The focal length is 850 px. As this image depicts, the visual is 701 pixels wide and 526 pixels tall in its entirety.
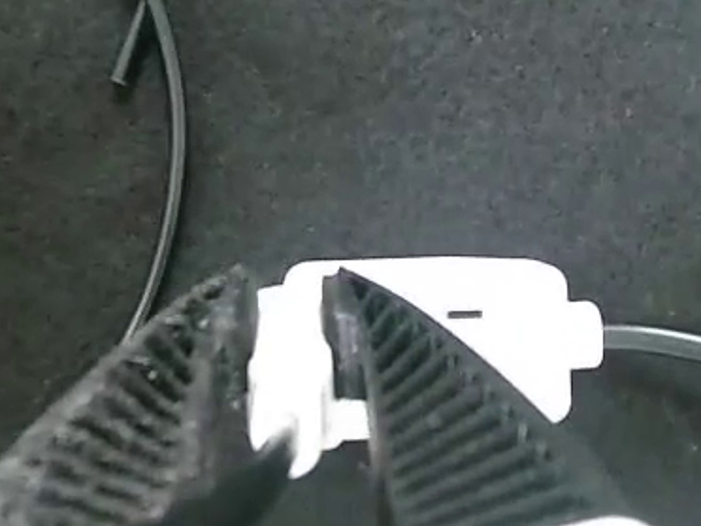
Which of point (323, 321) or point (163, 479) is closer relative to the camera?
point (163, 479)

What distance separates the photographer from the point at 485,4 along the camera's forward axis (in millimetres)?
164

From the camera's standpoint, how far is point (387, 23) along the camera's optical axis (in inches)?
6.36

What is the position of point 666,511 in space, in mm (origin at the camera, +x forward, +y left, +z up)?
(174, -62, -48)

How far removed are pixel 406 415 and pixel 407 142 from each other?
7.4 cm

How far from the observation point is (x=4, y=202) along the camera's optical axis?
0.508 ft

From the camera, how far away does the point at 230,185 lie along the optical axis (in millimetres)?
160

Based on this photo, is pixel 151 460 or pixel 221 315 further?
pixel 221 315

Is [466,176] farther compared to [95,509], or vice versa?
[466,176]

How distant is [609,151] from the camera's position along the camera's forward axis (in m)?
0.169

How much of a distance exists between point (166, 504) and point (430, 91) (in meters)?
0.100

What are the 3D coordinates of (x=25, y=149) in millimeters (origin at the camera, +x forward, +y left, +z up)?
(155, 59, 21)

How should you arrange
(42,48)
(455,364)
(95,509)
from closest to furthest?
1. (95,509)
2. (455,364)
3. (42,48)

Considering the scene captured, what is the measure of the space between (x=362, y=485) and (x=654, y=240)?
0.074 m

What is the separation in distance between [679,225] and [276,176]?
0.265 ft

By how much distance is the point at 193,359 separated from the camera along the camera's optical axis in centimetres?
11.0

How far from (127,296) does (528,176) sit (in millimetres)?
80

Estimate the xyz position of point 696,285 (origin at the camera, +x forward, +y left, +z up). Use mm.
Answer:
(172, -69, -4)

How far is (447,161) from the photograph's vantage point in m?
0.165

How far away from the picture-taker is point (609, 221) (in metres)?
0.169

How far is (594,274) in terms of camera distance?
170 mm

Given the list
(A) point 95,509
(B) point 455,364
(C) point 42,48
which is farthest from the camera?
(C) point 42,48

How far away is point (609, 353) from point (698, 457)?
1.08 inches
